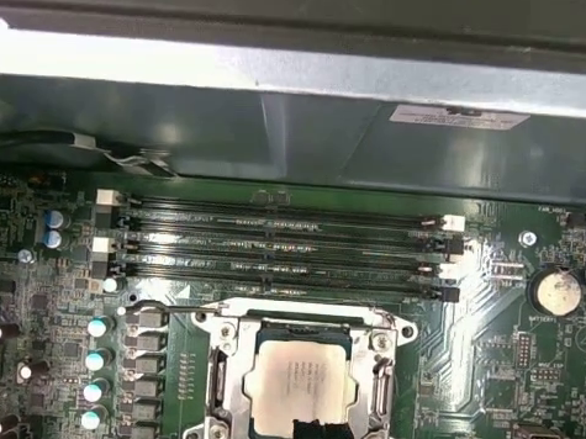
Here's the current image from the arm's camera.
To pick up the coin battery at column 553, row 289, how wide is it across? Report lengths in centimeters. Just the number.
2.3
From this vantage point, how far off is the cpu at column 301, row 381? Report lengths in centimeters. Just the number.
21.7
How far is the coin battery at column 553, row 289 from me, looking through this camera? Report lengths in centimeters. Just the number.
22.0
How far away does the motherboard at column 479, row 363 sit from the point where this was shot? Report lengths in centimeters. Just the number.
22.6
